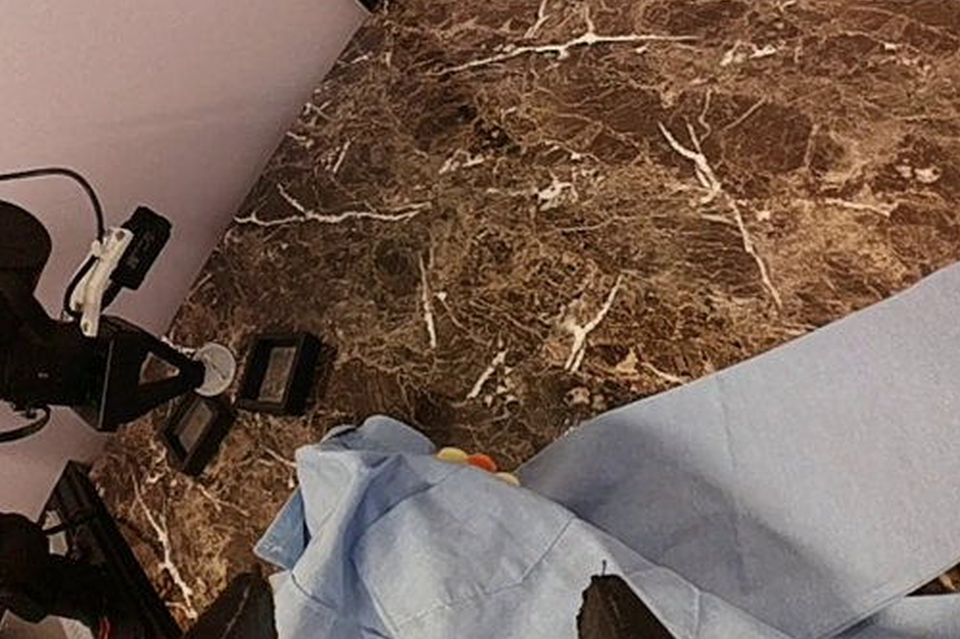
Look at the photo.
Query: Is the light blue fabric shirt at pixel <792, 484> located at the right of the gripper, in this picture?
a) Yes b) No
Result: a)
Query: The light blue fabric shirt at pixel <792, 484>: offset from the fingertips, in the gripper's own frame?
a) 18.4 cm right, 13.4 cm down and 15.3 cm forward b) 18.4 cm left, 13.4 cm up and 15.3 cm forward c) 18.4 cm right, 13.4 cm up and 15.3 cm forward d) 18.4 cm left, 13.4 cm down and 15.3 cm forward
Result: a)
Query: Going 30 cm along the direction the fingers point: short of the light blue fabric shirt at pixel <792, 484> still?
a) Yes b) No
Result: b)
